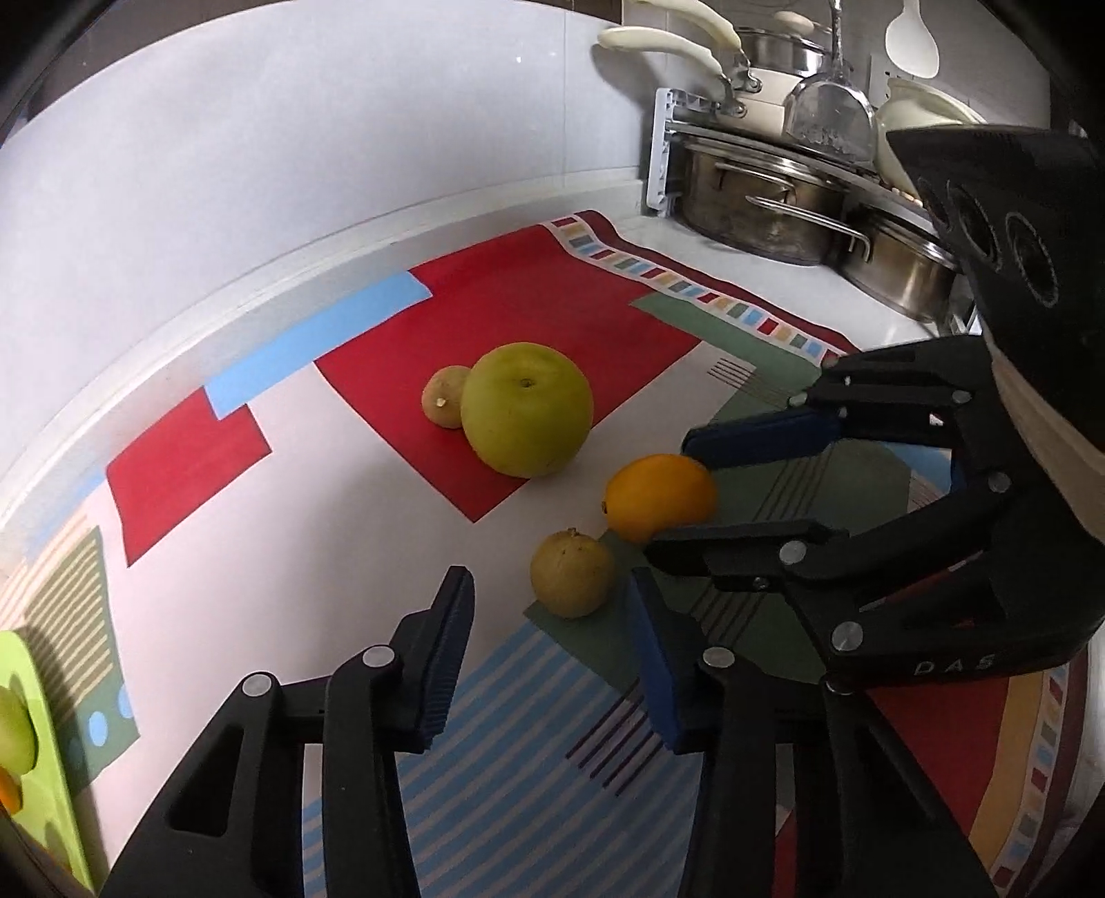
[request] Which is narrower when measured in real life, the green apple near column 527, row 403 or the smaller yellowish fruit near column 573, row 572?
[reply] smaller yellowish fruit
[request] To reach the smaller yellowish fruit near column 573, row 572, which vertical direction in the picture must the green apple travel?
[reply] down
